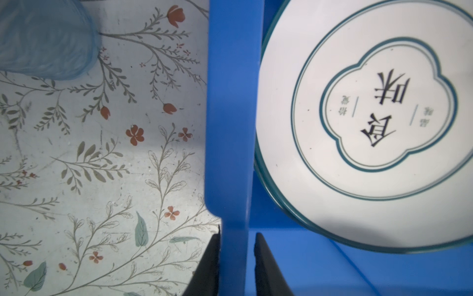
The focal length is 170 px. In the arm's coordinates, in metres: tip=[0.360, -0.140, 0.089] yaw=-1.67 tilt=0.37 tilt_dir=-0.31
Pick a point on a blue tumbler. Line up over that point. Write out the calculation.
Blue tumbler: pixel (50, 38)
Going straight down, the gripper lands at: (235, 244)
Gap right in the image ≈ -0.116 m
Gap up in the image ≈ 0.114 m
Image right, in the arm's axes = (cos(yaw), sin(yaw)) = (cos(-1.67), sin(-1.67)) = (-0.099, -0.995)
Image up, in the arm's axes = (-sin(yaw), cos(yaw)) = (0.995, -0.099)
Move = gap right × image right + gap up × image up = -0.116 × (-0.099, -0.995) + 0.114 × (0.995, -0.099) = (0.125, 0.104) m
Goal = tip + move = (0.360, -0.140) + (0.125, 0.104) = (0.485, -0.036) m
Length of the move = √(0.125² + 0.104²) = 0.163 m
Already lined up (within 0.02 m)? 0.163 ≥ 0.02, so no
